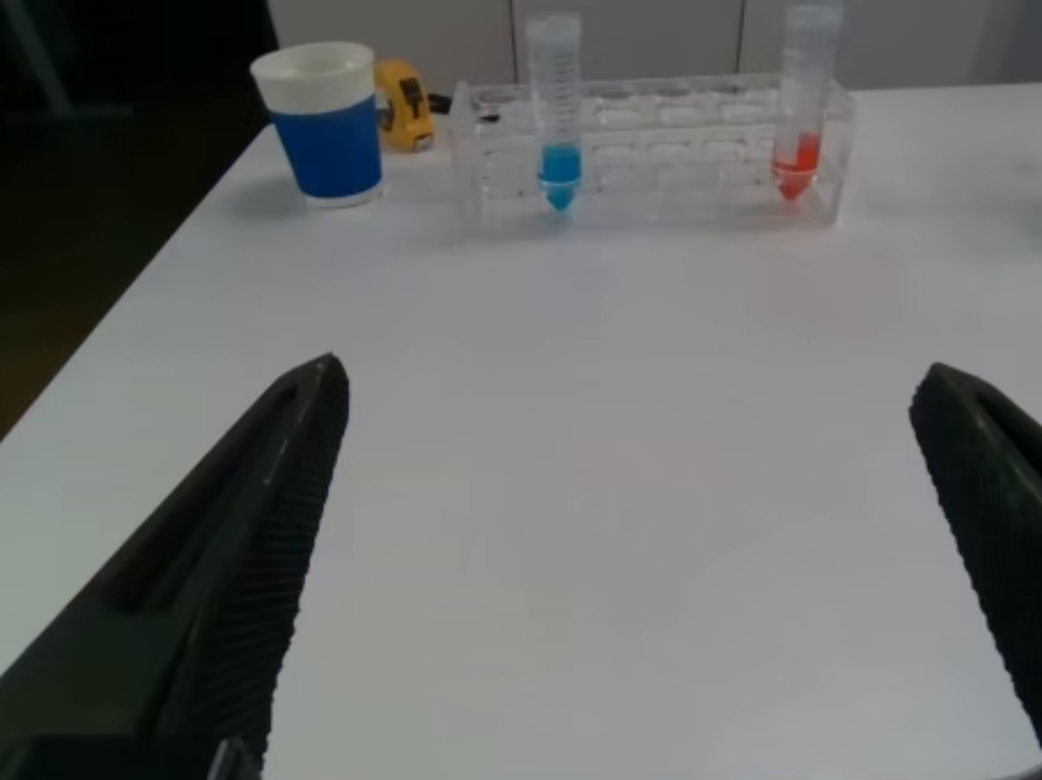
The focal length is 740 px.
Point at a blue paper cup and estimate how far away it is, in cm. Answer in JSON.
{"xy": [315, 76], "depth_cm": 45.0}
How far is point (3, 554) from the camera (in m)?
0.296
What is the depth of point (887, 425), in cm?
32.7
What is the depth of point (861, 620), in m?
0.254
